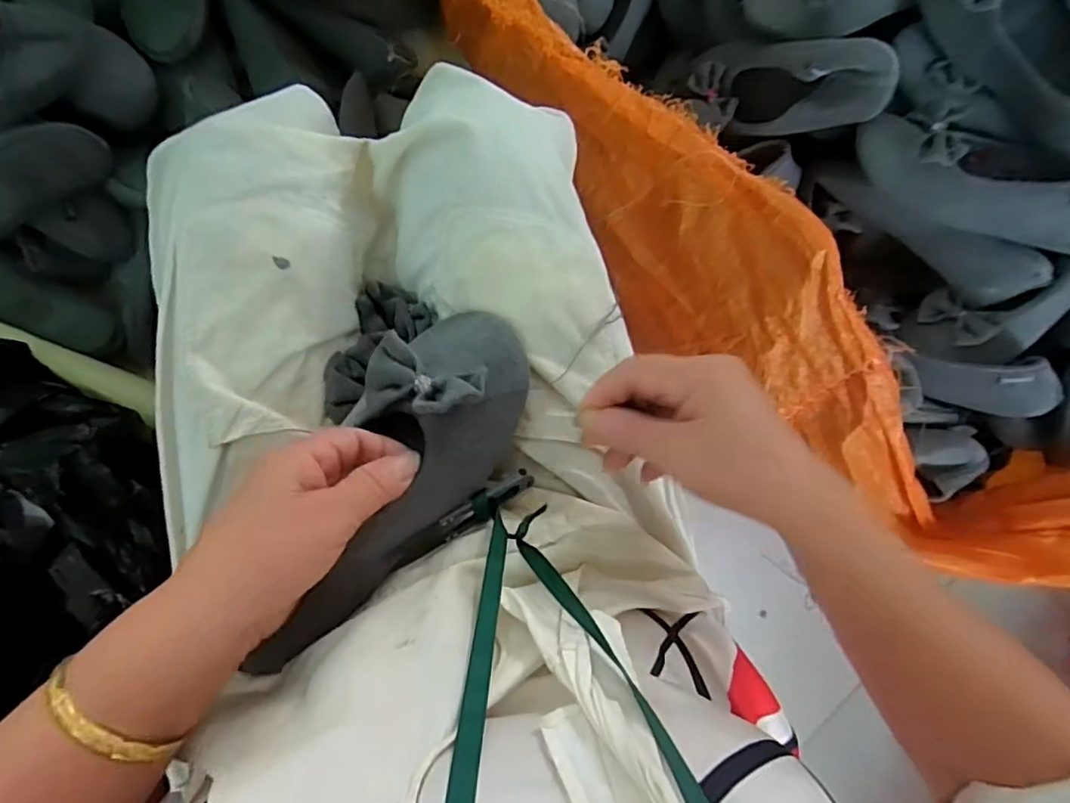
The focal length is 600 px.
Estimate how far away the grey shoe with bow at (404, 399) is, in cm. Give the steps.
Edges: (508, 324), (245, 672)
Actual size parallel to the image plane ≈ 25.2 cm
Apparent size = √((508 - 245)² + (672 - 324)²) = 436 px
Depth = focal length · actual size / apparent size = 600 · 25.2 / 436 = 34.7 cm
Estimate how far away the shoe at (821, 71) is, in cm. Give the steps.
Edges: (687, 86), (899, 76)
Actual size parallel to the image plane ≈ 21.9 cm
Apparent size = √((899 - 687)² + (86 - 76)²) = 212 px
Depth = focal length · actual size / apparent size = 600 · 21.9 / 212 = 62.0 cm
